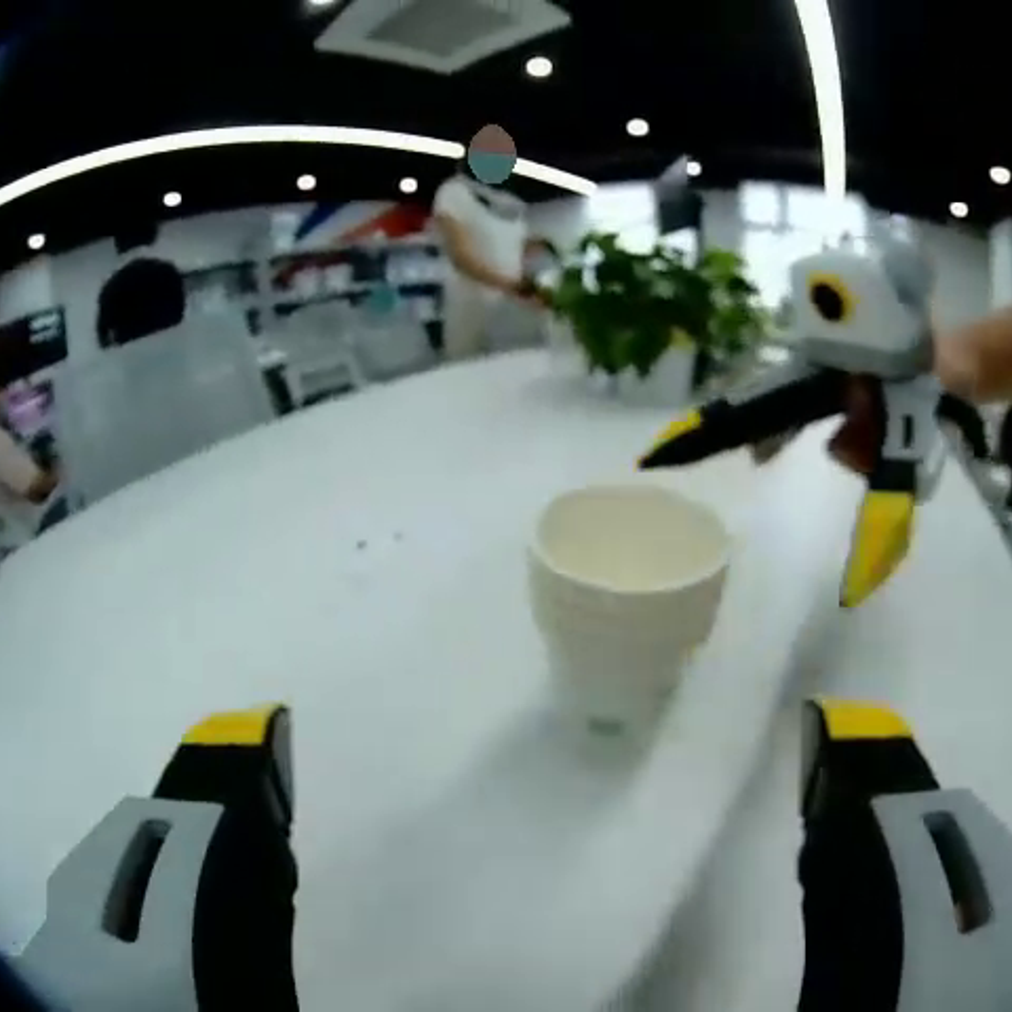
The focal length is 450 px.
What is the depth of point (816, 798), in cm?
6.8
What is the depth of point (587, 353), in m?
0.749
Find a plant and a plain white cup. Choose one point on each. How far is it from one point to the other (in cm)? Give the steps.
Plant: pixel (633, 304), depth ≈ 61.5 cm
Plain white cup: pixel (614, 627), depth ≈ 13.4 cm
Offset across the image ≈ 38.0 cm
Depth offset = 61.5 - 13.4 = 48.1 cm
Straight-line distance = √(offset across the image² + depth offset²) = √(38.0² + 48.1²) = 61.3 cm
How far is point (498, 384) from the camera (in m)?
0.912
